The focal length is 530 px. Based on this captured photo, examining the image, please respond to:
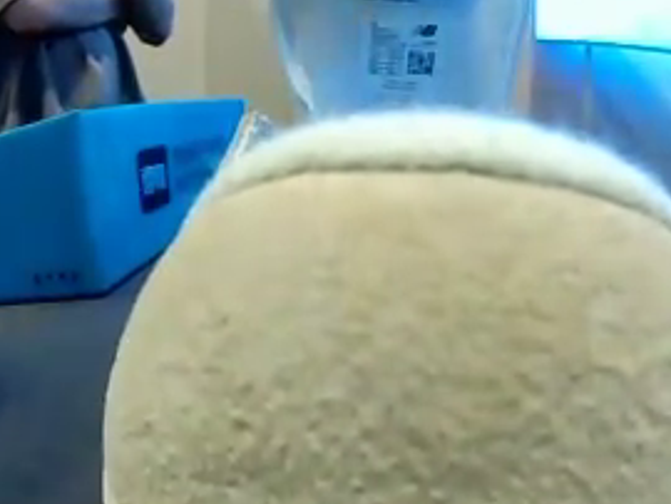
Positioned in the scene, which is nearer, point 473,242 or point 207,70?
point 473,242

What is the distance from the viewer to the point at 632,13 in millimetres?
1531

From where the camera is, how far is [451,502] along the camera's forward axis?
0.040 m

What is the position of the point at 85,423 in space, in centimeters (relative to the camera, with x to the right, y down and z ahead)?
(-11.6, 7.0, 21.2)

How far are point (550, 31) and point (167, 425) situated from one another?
83.10 inches

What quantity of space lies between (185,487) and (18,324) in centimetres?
37.1

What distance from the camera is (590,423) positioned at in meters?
0.040

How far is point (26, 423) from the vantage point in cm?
21.3

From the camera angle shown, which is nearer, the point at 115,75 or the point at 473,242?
the point at 473,242

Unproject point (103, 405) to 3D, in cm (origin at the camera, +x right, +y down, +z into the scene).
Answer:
(-11.2, 6.5, 22.5)

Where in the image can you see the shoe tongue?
[406, 11]

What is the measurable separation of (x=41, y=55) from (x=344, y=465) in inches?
38.11

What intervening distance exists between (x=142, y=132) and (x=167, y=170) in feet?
0.189

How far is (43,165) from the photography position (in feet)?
1.144

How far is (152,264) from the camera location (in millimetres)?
448

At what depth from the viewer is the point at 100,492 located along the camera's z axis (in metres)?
0.166

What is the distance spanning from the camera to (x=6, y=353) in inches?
11.58

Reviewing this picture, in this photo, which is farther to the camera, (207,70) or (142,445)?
(207,70)
